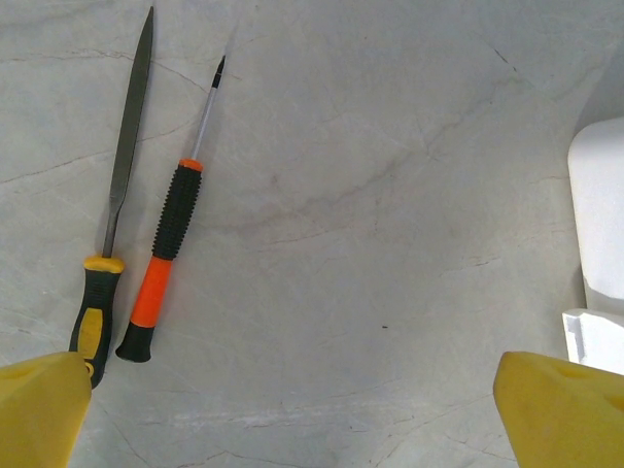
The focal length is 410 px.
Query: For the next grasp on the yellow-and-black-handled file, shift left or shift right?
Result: left
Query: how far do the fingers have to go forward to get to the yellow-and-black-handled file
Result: roughly 0.107 m
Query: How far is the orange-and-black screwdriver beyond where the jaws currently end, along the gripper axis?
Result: roughly 0.094 m
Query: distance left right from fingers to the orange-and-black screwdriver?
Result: left 0.053 m
